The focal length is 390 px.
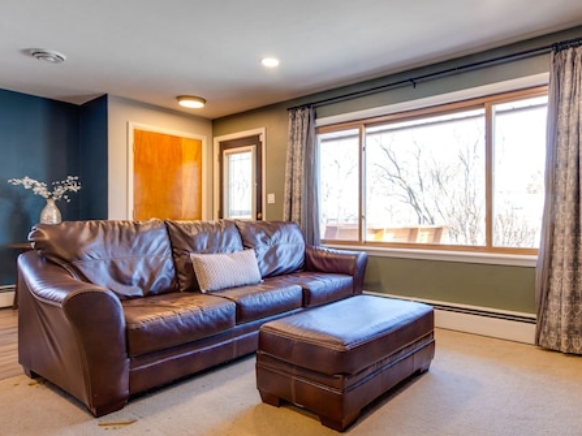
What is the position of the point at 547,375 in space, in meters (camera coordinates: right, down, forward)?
(1.63, 1.00, 2.27)

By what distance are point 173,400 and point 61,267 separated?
3.79ft

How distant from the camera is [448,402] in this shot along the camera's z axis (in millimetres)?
1987

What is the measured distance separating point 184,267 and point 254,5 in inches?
76.4

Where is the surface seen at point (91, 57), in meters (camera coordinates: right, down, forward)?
(-1.72, -1.41, 3.71)

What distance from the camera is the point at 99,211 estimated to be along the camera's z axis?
4.85 metres

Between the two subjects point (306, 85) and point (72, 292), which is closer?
point (72, 292)

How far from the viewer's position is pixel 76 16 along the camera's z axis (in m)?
2.95

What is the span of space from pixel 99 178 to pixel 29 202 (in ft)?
2.88

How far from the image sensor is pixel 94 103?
5.05 m

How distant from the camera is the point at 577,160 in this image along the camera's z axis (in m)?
2.56

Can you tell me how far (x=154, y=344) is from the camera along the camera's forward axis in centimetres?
224

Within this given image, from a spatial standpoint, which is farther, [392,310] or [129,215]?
[129,215]

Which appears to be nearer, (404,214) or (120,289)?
(120,289)

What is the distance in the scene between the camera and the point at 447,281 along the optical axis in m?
3.37

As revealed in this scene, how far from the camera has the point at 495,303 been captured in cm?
305

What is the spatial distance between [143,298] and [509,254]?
111 inches

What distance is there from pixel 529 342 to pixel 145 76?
14.0 ft

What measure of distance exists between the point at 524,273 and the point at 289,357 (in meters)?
2.11

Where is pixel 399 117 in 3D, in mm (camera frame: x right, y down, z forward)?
(1093, -1000, 3805)

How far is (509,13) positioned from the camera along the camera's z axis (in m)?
2.57

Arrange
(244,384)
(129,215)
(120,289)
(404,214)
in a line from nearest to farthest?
(244,384), (120,289), (404,214), (129,215)

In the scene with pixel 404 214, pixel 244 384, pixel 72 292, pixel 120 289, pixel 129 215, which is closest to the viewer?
pixel 72 292
